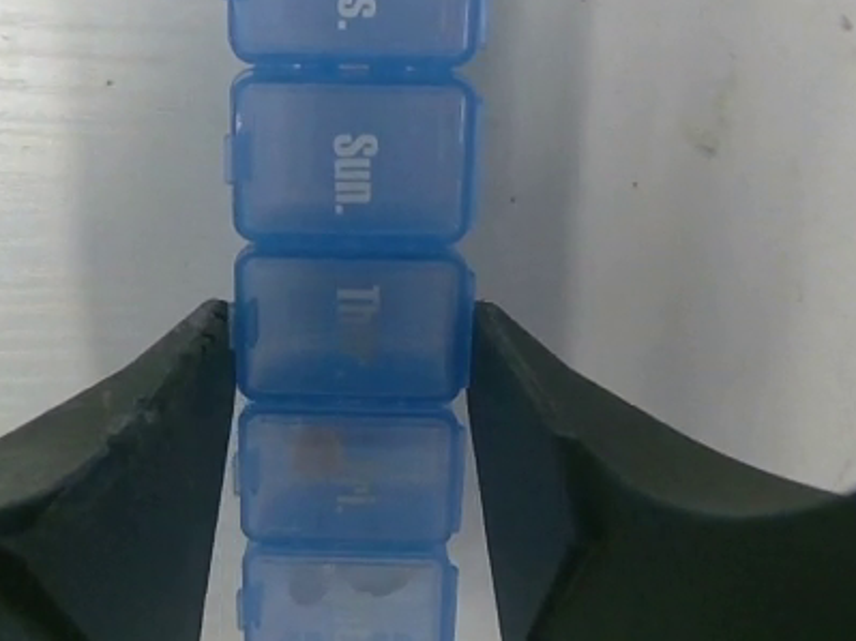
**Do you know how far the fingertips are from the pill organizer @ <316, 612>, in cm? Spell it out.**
Five centimetres.

